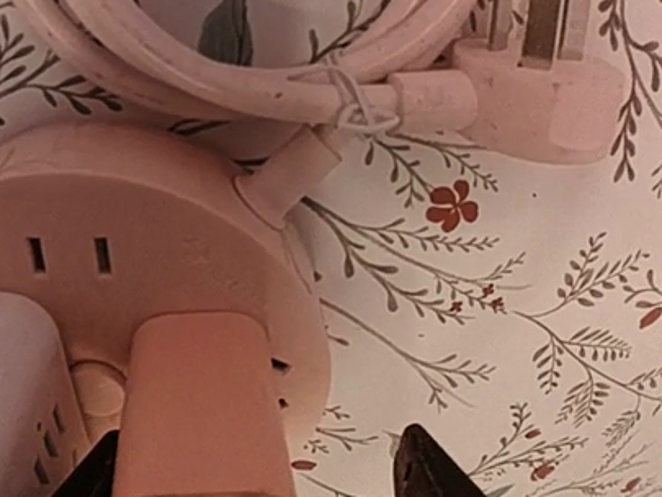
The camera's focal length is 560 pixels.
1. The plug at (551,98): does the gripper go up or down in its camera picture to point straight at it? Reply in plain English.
In the camera picture, the jaws need to travel toward the plug at (551,98) by going up.
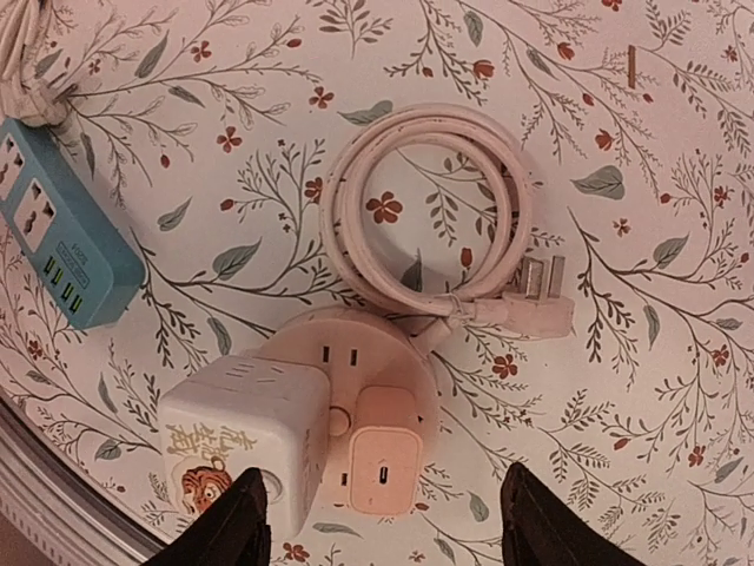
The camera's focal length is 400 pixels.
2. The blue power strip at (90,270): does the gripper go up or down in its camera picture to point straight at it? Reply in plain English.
In the camera picture, the jaws need to travel toward the blue power strip by going up.
